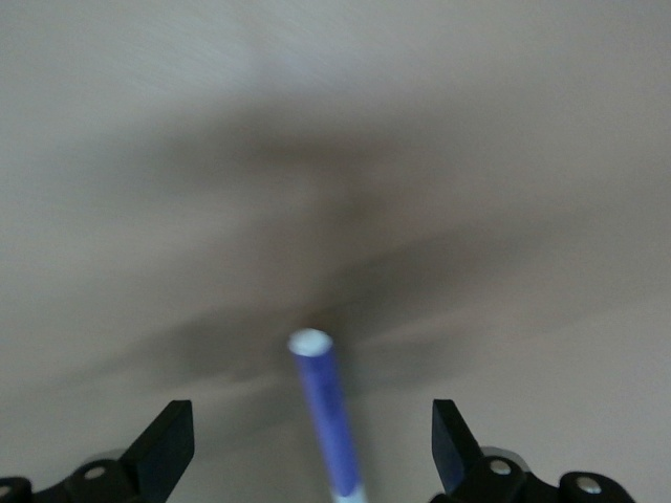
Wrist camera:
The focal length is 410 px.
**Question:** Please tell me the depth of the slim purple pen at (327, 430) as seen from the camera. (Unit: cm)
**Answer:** 18.8

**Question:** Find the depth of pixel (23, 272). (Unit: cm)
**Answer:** 15.6

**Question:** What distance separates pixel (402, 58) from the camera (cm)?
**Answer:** 14.2

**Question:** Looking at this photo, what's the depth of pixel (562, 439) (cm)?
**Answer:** 22.6

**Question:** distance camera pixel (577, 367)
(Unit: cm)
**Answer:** 20.7

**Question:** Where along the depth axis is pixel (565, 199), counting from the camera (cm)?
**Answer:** 17.0

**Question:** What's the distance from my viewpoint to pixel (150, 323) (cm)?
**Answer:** 17.0

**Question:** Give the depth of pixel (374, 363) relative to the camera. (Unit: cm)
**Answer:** 19.1

